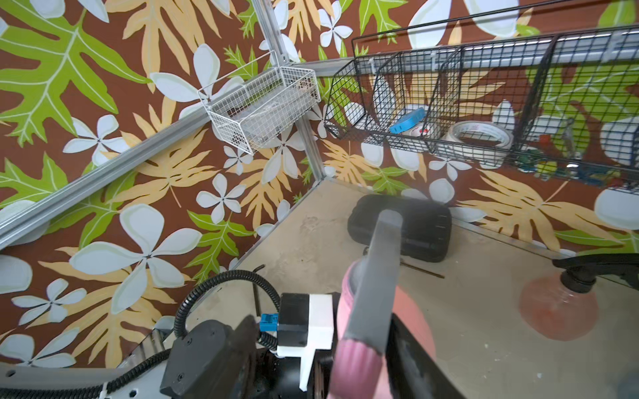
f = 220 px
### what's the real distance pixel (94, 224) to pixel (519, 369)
869 millimeters

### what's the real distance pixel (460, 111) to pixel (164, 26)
648 millimeters

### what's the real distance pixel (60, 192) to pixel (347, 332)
620 millimeters

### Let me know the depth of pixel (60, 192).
430 millimeters

